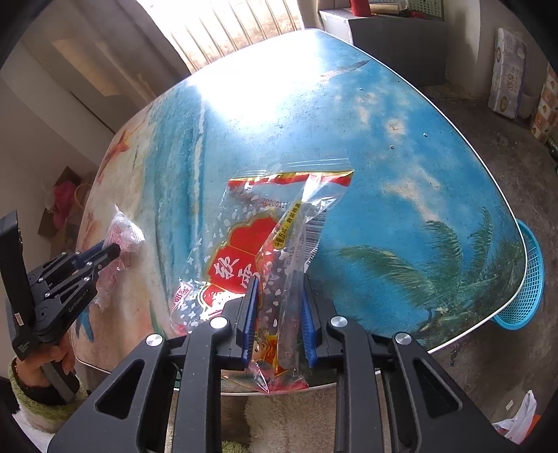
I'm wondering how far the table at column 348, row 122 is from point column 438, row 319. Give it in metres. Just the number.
0.175
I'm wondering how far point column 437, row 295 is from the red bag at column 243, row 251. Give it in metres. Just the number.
0.125
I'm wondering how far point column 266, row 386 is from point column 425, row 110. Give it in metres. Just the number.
0.262
